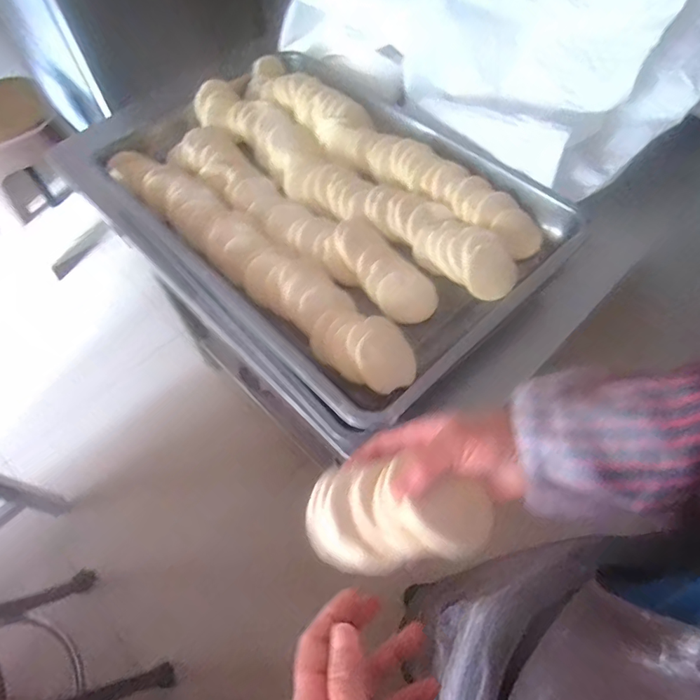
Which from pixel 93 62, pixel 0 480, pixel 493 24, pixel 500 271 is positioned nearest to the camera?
pixel 500 271

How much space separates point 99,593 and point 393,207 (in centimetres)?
116.5

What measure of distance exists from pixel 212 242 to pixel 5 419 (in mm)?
1189

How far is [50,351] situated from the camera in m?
1.507

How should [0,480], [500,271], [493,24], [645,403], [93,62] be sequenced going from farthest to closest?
[93,62] → [0,480] → [493,24] → [500,271] → [645,403]

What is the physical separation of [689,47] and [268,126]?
0.550 m

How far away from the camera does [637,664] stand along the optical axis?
20.4 cm

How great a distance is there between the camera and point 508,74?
2.172ft

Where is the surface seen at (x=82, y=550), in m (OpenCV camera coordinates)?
(-0.743, 0.556, 1.314)

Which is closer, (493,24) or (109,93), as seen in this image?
(493,24)

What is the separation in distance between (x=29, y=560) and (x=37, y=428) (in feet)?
1.274

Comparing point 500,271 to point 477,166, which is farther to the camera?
point 477,166

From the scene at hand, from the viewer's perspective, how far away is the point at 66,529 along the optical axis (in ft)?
4.317

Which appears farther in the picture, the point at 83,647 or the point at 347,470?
the point at 83,647

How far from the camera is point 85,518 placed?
135.6cm

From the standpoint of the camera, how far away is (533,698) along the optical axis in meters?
0.253

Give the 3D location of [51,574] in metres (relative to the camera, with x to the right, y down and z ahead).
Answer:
(-0.784, 0.589, 1.244)

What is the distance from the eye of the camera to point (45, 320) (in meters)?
1.518

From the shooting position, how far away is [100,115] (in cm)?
142.1

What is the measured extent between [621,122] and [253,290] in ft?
1.670

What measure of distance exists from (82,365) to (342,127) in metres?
1.275

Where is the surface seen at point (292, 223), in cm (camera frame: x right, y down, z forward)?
(-7.6, -16.6, 62.0)

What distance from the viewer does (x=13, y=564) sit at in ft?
3.933
